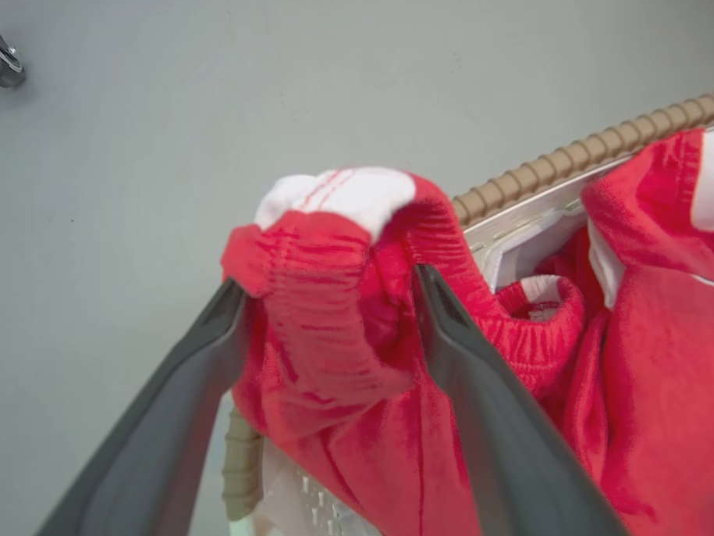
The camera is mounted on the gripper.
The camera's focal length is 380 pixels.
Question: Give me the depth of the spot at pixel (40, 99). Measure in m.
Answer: 0.301

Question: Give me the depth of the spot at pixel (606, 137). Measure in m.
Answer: 0.133

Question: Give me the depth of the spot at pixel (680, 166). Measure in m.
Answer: 0.135

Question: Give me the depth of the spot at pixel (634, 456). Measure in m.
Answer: 0.105

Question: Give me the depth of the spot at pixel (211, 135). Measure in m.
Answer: 0.297

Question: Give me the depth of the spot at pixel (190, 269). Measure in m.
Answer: 0.281

